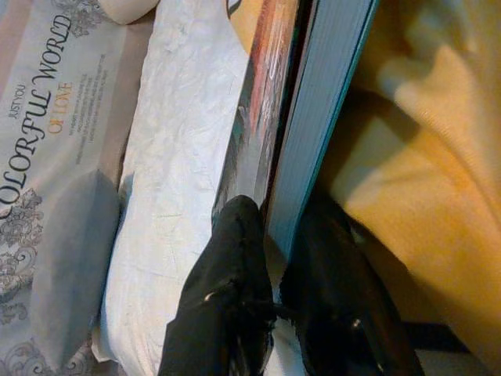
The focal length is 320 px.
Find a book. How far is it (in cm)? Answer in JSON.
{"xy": [308, 41], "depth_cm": 5.8}
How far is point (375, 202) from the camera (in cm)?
7.6
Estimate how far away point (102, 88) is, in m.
1.019
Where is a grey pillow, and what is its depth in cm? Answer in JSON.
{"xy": [73, 254], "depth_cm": 67.3}
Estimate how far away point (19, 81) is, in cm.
97.1
